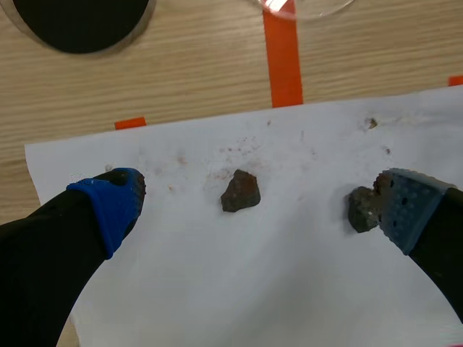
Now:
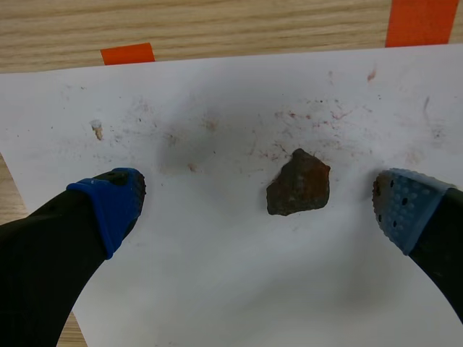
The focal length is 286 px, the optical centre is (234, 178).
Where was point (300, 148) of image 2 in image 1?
[238, 169]
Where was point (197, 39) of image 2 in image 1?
[170, 112]
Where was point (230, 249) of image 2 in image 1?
[202, 249]
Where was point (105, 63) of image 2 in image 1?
[116, 129]
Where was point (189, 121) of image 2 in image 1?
[168, 159]
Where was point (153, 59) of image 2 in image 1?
[145, 124]
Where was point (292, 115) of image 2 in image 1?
[230, 149]
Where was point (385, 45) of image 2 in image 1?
[272, 107]
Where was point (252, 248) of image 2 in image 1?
[217, 245]
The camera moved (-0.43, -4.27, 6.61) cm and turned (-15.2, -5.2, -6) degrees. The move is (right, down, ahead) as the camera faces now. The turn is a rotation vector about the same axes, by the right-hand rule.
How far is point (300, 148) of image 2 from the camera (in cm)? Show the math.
Same point in image 1: (238, 169)
Lens distortion: small
Corrected for the turn = (238, 169) rotated by (15.2, 5.2, 6) degrees = (270, 92)
Shift in y = 92 - 148 = -56 px
Pixels from centre = 92 - 178 = -86 px
Depth = (focal length * move down - pixels from centre * move ahead) / shift = (286 * (-4.27) - (-86) * 6.61) / (-56) = (-1221.22 - (-568.46)) / (-56) = -652.76 / (-56) = 11.7 cm
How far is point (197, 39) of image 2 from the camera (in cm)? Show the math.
Same point in image 1: (170, 112)
Lens distortion: small
Corrected for the turn = (170, 112) rotated by (15.2, 5.2, 6) degrees = (204, 21)
Shift in y = 21 - 39 = -18 px
Pixels from centre = 21 - 178 = -157 px
Depth = (focal length * move down - pixels from centre * move ahead) / shift = (286 * (-4.27) - (-157) * 6.61) / (-18) = (-1221.22 - (-1037.77)) / (-18) = -183.45 / (-18) = 10.2 cm
